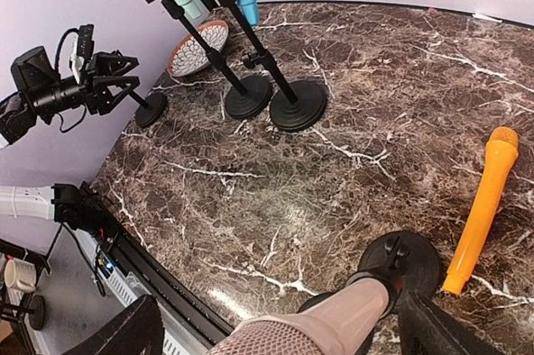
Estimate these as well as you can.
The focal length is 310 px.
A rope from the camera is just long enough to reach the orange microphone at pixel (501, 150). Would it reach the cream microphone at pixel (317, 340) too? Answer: yes
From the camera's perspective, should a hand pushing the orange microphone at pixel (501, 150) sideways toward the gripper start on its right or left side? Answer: right
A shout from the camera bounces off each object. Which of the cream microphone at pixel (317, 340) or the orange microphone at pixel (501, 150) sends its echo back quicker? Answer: the cream microphone
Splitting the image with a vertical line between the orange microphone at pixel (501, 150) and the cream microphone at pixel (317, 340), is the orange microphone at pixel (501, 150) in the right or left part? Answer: right
